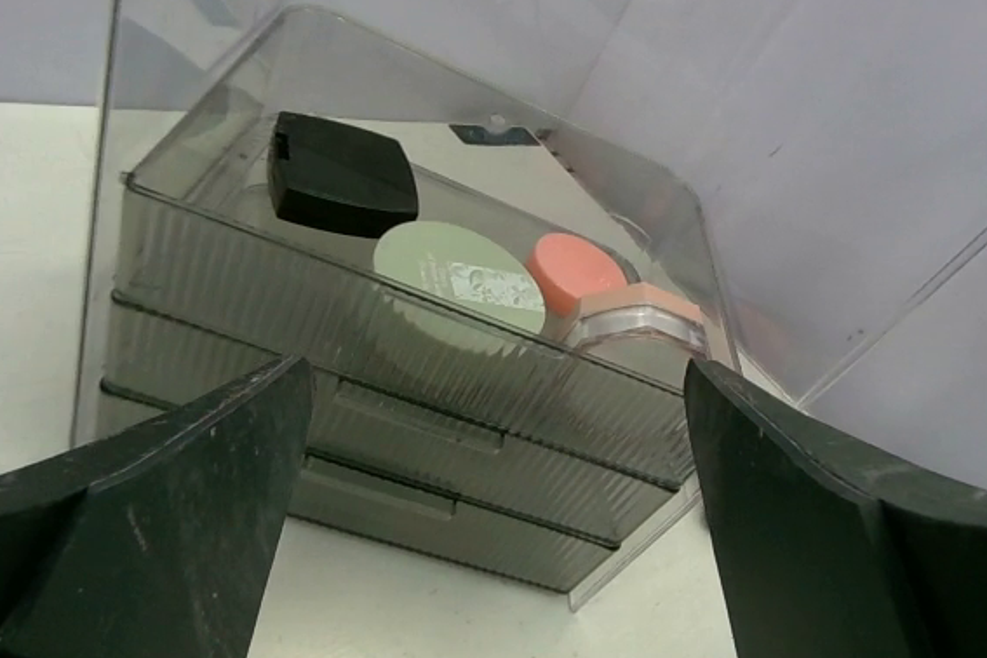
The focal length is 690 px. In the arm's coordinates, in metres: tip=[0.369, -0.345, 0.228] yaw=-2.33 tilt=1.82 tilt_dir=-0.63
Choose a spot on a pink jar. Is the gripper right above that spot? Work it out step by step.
Pink jar: at (637, 322)
Spot straight below the gripper: below the picture
Offset right in the picture ≈ 0.072 m
Offset up in the picture ≈ 0.101 m
Picture right, in the arm's axes = (cos(yaw), sin(yaw)) = (cos(-2.33), sin(-2.33)) = (-0.688, -0.725)
Picture up, in the arm's axes = (-sin(yaw), cos(yaw)) = (0.725, -0.688)
Move = offset right · picture right + offset up · picture up = 0.072 · (-0.688, -0.725) + 0.101 · (0.725, -0.688) = (0.024, -0.122) m
New position = tip + move = (0.369, -0.345) + (0.024, -0.122) = (0.393, -0.467) m
Distance to move = √(0.024² + (-0.122)²) = 0.124 m
Lined up (within 0.02 m)? 0.124 ≥ 0.02, so no
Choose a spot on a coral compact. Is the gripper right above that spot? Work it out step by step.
Coral compact: at (577, 267)
Spot straight below the gripper: below the picture
Offset right in the picture ≈ 0.069 m
Offset up in the picture ≈ 0.186 m
Picture right, in the arm's axes = (cos(yaw), sin(yaw)) = (cos(-2.33), sin(-2.33)) = (-0.688, -0.725)
Picture up, in the arm's axes = (-sin(yaw), cos(yaw)) = (0.725, -0.688)
Move = offset right · picture right + offset up · picture up = 0.069 · (-0.688, -0.725) + 0.186 · (0.725, -0.688) = (0.087, -0.178) m
New position = tip + move = (0.369, -0.345) + (0.087, -0.178) = (0.456, -0.523) m
Distance to move = √(0.087² + (-0.178)²) = 0.198 m
Lined up (within 0.02 m)? 0.198 ≥ 0.02, so no
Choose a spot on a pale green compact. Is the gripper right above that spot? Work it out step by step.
Pale green compact: at (458, 270)
Spot straight below the gripper: below the picture
Offset right in the picture ≈ 0.006 m
Offset up in the picture ≈ 0.129 m
Picture right, in the arm's axes = (cos(yaw), sin(yaw)) = (cos(-2.33), sin(-2.33)) = (-0.688, -0.725)
Picture up, in the arm's axes = (-sin(yaw), cos(yaw)) = (0.725, -0.688)
Move = offset right · picture right + offset up · picture up = 0.006 · (-0.688, -0.725) + 0.129 · (0.725, -0.688) = (0.089, -0.093) m
New position = tip + move = (0.369, -0.345) + (0.089, -0.093) = (0.458, -0.438) m
Distance to move = √(0.089² + (-0.093)²) = 0.129 m
Lined up (within 0.02 m)? 0.129 ≥ 0.02, so no
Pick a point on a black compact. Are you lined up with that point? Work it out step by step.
Black compact: at (338, 169)
Spot straight below the gripper: below the picture
Offset right in the picture ≈ -0.058 m
Offset up in the picture ≈ 0.183 m
Picture right, in the arm's axes = (cos(yaw), sin(yaw)) = (cos(-2.33), sin(-2.33)) = (-0.688, -0.725)
Picture up, in the arm's axes = (-sin(yaw), cos(yaw)) = (0.725, -0.688)
Move = offset right · picture right + offset up · picture up = -0.058 · (-0.688, -0.725) + 0.183 · (0.725, -0.688) = (0.173, -0.084) m
New position = tip + move = (0.369, -0.345) + (0.173, -0.084) = (0.542, -0.429) m
Distance to move = √(0.173² + (-0.084)²) = 0.192 m
Lined up (within 0.02 m)? 0.192 ≥ 0.02, so no
